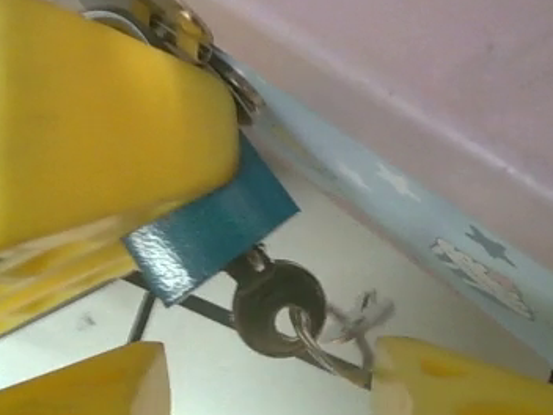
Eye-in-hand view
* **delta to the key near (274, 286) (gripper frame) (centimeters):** right: 0.0, up: 1.3, forward: 0.4
